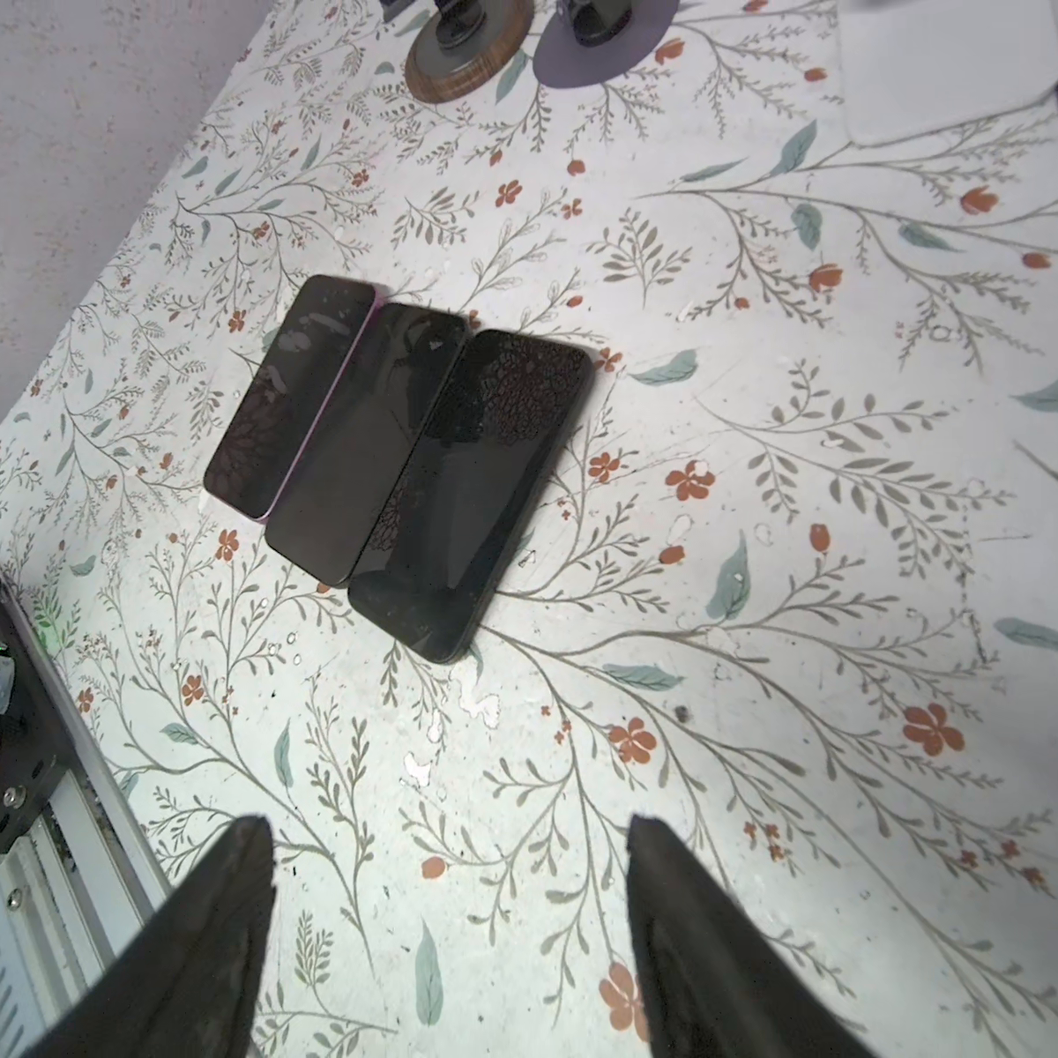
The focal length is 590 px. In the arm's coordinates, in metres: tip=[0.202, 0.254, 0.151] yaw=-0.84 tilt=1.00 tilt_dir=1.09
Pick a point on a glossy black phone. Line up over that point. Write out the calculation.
Glossy black phone: pixel (363, 438)
Spot straight below the gripper: (635, 828)
Error right in the image ~ -0.115 m
Error up in the image ~ 0.174 m
Image right, in the arm's axes = (cos(yaw), sin(yaw)) = (cos(-0.84), sin(-0.84)) = (0.667, -0.745)
Image up, in the arm's axes = (-sin(yaw), cos(yaw)) = (0.745, 0.667)
Move = error right * image right + error up * image up = -0.115 * (0.667, -0.745) + 0.174 * (0.745, 0.667) = (0.053, 0.202) m
Goal = tip + move = (0.202, 0.254) + (0.053, 0.202) = (0.255, 0.456) m
Length of the move = sqrt(0.053**2 + 0.202**2) = 0.209 m
Lined up already (within 0.02 m)? 0.209 >= 0.02, so no
